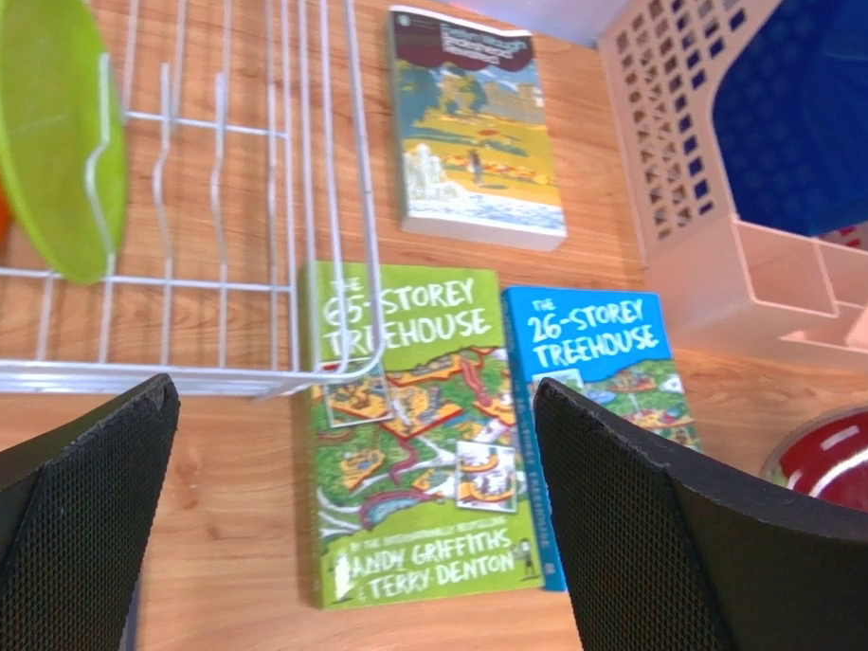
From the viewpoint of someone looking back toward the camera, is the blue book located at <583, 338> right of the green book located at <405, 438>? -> No.
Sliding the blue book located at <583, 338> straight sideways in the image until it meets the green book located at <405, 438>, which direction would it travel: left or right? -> Left.
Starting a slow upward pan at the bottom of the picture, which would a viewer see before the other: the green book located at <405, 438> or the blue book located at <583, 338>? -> The green book.
